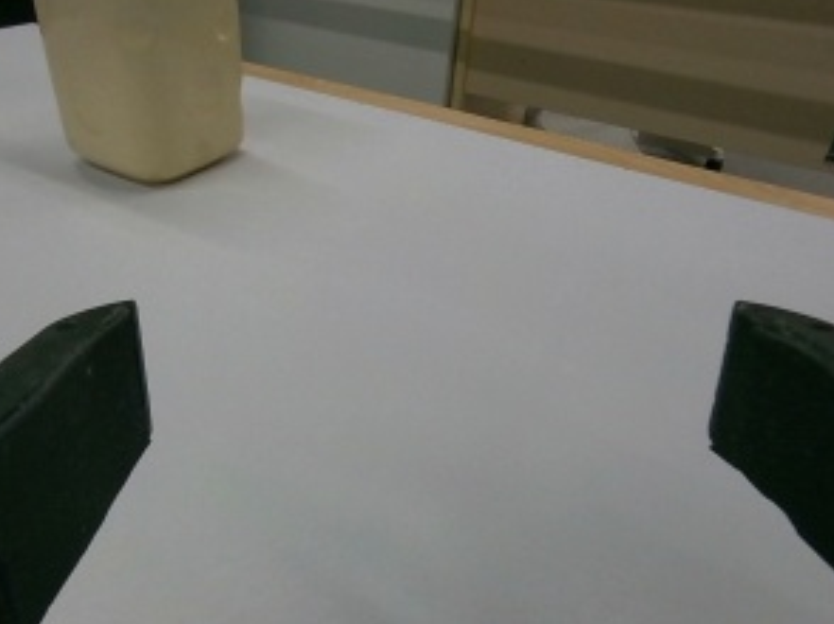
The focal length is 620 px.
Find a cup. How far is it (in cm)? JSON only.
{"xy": [137, 4], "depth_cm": 28.0}
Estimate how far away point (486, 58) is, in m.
1.474
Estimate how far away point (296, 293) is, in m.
0.258
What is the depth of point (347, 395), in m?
0.210
